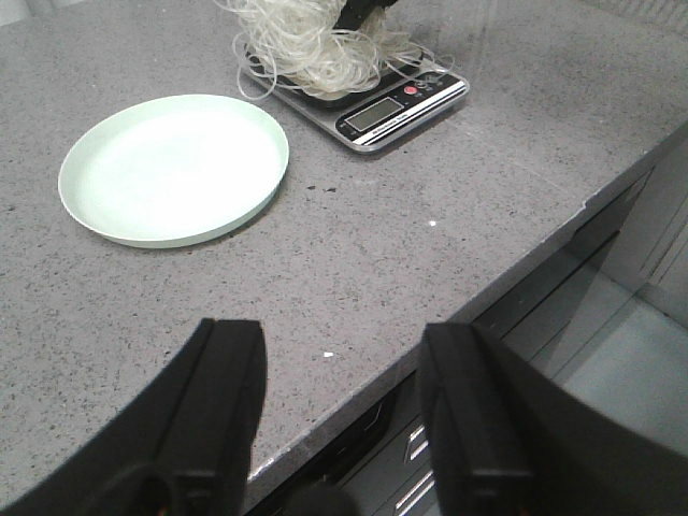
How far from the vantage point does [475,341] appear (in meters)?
0.106

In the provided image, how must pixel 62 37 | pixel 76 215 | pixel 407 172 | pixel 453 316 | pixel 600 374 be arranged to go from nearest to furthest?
pixel 453 316 → pixel 76 215 → pixel 407 172 → pixel 62 37 → pixel 600 374

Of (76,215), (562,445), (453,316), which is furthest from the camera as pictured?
(76,215)

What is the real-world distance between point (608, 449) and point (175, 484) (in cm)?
5.8

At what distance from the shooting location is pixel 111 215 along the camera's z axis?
16.27 inches

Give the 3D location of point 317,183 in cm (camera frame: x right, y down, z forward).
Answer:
(-2.3, -4.3, 44.2)

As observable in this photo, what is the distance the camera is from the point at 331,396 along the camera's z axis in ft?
1.036

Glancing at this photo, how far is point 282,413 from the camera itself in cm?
30.9

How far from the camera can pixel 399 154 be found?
467mm

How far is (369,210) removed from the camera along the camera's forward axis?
1.378ft

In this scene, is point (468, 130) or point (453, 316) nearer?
point (453, 316)

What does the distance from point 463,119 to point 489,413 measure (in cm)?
44.4

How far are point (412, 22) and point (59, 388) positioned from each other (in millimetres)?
531

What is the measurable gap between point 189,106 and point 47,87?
0.174 metres

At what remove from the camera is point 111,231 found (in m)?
0.392

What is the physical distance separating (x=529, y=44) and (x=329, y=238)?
0.362m

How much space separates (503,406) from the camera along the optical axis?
0.290ft

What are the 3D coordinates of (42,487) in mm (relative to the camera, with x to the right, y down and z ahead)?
(-38, 32, 67)

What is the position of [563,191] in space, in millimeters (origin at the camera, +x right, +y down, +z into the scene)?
(178, -34, 430)

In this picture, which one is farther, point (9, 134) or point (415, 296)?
point (9, 134)

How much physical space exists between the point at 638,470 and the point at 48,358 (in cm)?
35.4

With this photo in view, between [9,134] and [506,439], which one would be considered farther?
[9,134]

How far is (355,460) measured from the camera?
43.7cm
